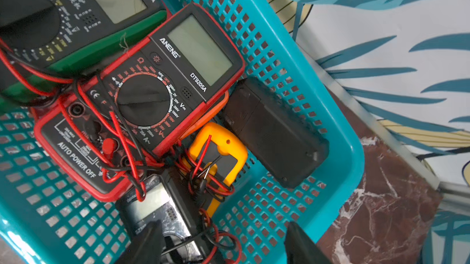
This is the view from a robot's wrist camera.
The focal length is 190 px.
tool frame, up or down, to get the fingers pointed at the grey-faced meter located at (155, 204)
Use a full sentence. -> In gripper coordinates, pointing straight at the grey-faced meter located at (155, 204) requires the gripper to move down.
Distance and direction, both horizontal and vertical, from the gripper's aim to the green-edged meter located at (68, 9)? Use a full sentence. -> Lining up the fingers on the green-edged meter located at (68, 9) means moving them 123 mm left and 92 mm up.
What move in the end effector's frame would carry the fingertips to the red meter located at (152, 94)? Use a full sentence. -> Using the gripper's own axes, the move from the fingertips to the red meter located at (152, 94) is 63 mm left, 30 mm up and 103 mm forward.
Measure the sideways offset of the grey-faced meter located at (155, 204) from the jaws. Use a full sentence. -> Taken left-right from the claw, the grey-faced meter located at (155, 204) is located 64 mm left.
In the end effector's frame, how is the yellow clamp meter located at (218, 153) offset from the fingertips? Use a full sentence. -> Measured from the fingertips in the gripper frame, the yellow clamp meter located at (218, 153) lies 5 mm left, 45 mm down and 124 mm forward.
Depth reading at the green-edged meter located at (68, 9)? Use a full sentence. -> From where the picture was taken, the green-edged meter located at (68, 9) is about 155 mm away.
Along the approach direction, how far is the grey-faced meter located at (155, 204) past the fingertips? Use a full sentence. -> The remaining forward travel before the fingers are even with the grey-faced meter located at (155, 204) is 71 mm.
